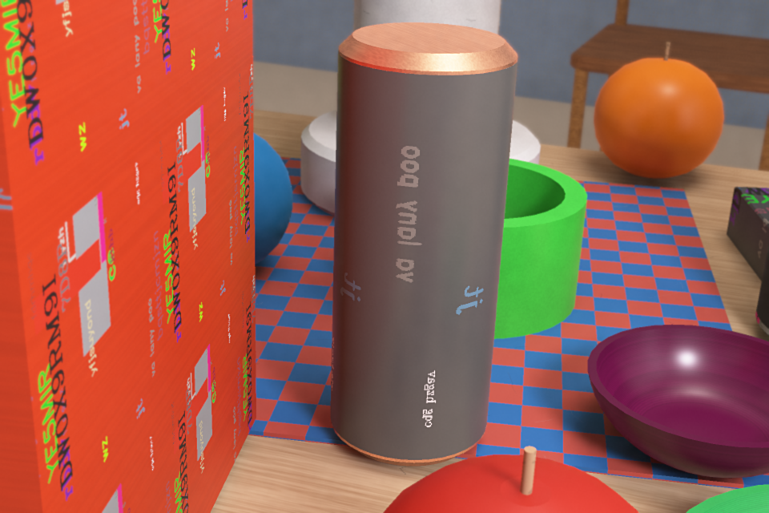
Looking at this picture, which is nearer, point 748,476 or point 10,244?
point 10,244

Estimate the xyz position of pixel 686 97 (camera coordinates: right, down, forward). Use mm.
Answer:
(165, -87, 597)

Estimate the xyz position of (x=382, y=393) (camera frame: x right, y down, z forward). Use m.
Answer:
(-0.001, 0.042, 0.339)

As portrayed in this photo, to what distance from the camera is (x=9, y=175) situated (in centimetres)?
17.7

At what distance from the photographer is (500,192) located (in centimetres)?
32.6

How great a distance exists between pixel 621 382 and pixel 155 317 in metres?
0.19

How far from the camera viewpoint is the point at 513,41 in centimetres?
365.7

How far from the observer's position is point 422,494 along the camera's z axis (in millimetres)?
234

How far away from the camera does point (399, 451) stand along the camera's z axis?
1.134ft

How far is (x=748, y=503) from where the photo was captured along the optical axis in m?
0.30

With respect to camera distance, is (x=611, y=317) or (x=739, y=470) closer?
(x=739, y=470)

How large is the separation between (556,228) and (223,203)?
6.57 inches

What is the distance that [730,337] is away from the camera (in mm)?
393

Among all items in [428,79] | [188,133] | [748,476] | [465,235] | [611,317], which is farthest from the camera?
[611,317]

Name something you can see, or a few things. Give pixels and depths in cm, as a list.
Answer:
- bowl (688, 396): 39.1 cm

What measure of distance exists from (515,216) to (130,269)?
28.7cm

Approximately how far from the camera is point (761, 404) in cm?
38.1

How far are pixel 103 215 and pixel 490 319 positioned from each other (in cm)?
15.5
